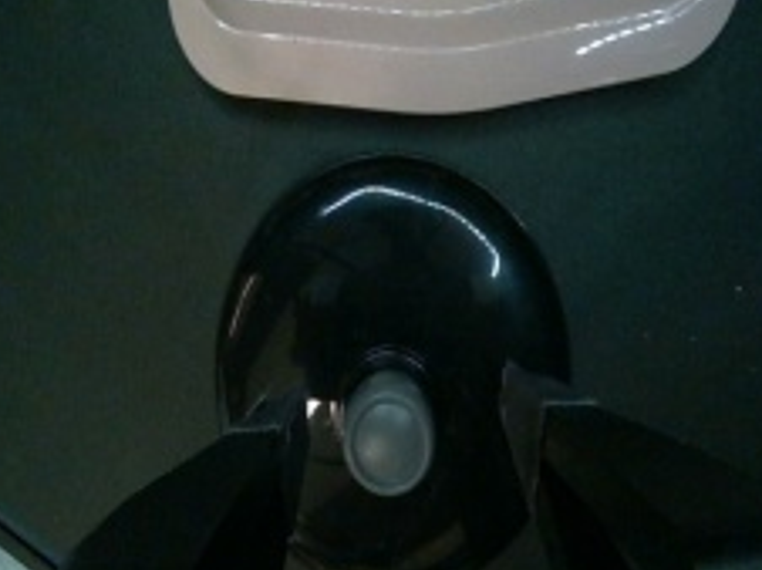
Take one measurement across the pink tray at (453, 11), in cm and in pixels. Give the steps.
True span: about 15.7 cm
Edge pixels: (170, 11), (729, 11)
Span in pixels = 729 - 170 = 559 px
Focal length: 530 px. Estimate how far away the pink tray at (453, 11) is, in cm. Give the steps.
Distance from the camera = focal length * true span / span in pixels = 530 * 15.7 / 559 = 14.9 cm
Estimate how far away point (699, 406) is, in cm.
17.9
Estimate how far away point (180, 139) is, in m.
0.17
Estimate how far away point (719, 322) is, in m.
0.17
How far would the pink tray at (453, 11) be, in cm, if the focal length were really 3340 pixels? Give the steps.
Distance from the camera = focal length * true span / span in pixels = 3340 * 15.7 / 559 = 93.8 cm
